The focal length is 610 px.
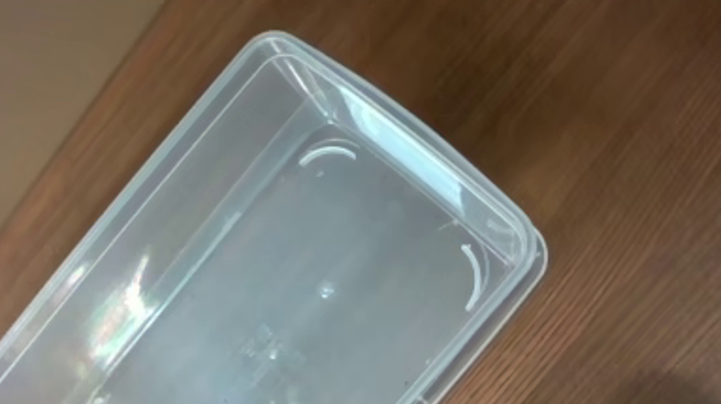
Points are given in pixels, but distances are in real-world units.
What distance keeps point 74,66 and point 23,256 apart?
15.7 centimetres

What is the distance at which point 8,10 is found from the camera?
15.18 inches

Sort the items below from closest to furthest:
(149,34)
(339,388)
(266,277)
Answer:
(339,388)
(266,277)
(149,34)

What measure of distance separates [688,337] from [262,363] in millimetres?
243

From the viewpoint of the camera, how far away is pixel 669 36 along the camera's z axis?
0.372m

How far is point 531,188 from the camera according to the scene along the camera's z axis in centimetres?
37.3

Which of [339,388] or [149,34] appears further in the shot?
[149,34]

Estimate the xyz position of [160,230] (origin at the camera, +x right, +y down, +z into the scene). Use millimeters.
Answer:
(-123, 17, 366)

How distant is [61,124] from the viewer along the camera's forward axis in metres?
0.471

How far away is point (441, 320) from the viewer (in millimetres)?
363

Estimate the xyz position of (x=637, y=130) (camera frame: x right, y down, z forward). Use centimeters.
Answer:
(15.7, -4.1, 36.4)

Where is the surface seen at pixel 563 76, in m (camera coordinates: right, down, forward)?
(0.122, -0.076, 0.384)

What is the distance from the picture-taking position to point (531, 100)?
0.385 metres

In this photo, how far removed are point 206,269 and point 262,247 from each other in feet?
0.146

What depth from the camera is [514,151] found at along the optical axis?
1.250 ft

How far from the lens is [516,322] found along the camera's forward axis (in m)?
0.356

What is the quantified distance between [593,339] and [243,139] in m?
0.231

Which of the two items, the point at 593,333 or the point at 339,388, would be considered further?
the point at 339,388

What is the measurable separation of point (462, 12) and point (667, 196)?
0.561 ft

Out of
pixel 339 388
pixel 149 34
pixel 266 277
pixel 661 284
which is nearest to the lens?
pixel 661 284

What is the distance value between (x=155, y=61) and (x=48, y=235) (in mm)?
163

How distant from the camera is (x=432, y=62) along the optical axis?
0.410 metres
